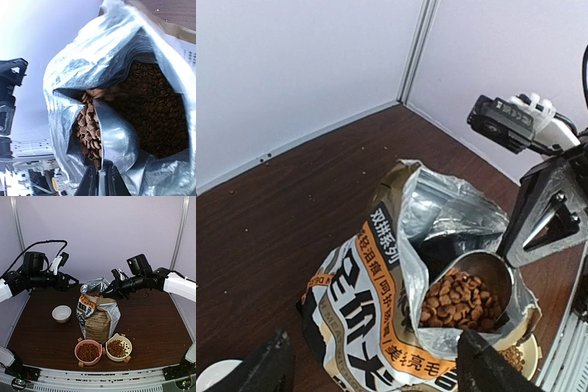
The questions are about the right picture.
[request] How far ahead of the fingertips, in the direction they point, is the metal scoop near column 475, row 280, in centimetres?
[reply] About 10 centimetres.
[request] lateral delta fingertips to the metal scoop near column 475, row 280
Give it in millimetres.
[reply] Right: 77 millimetres.
